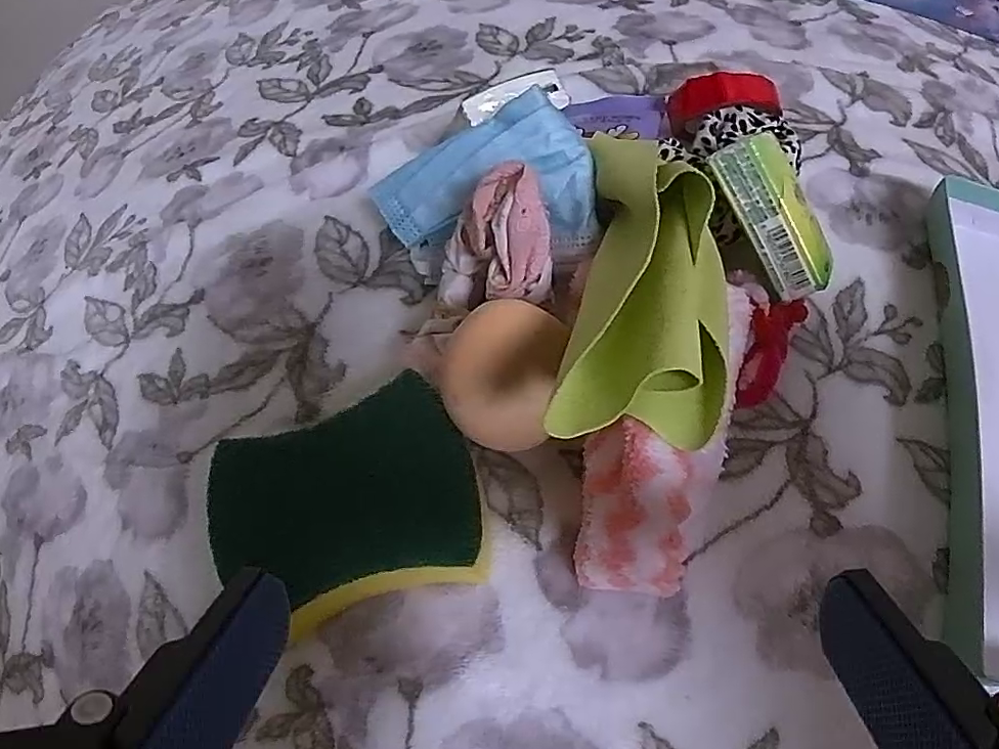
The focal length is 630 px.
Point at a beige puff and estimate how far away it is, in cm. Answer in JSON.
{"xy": [501, 372], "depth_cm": 19.6}
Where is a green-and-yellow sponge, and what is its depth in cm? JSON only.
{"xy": [347, 500], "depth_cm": 19.2}
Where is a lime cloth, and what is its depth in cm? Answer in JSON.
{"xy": [645, 306], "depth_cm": 16.2}
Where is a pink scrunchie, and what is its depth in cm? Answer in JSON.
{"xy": [501, 234], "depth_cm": 20.3}
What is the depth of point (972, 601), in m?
0.172
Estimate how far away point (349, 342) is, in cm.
26.1
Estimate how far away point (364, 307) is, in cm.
26.8
